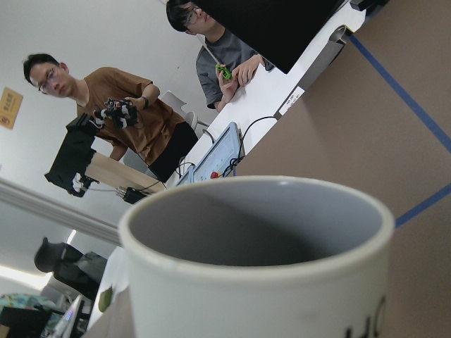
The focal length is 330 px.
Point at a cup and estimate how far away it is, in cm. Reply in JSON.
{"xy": [243, 256], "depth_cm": 14.8}
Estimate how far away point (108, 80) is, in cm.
193.9
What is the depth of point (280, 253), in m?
0.146
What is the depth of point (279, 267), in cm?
7.1
